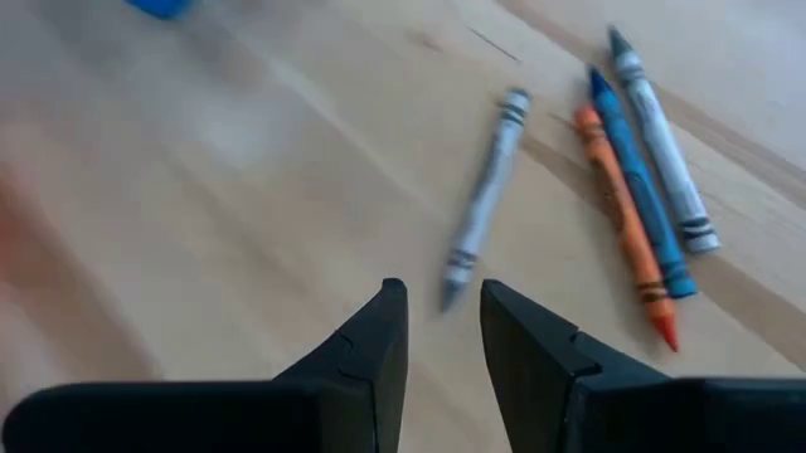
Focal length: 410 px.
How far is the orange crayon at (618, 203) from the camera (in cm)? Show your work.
Actual size ≈ 9.3 cm
Edge pixels: (582, 107), (675, 350)
Size in pixels = sqrt((675 - 582)^2 + (350 - 107)^2) = 260 px
Distance = focal length * actual size / size in pixels = 410 * 9.3 / 260 = 14.7 cm
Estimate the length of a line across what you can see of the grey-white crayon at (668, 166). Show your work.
Actual size ≈ 9.2 cm
Edge pixels: (609, 30), (706, 251)
Size in pixels = sqrt((706 - 609)^2 + (251 - 30)^2) = 241 px
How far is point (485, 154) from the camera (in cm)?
16.7
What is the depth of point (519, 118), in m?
0.165
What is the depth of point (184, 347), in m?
0.182
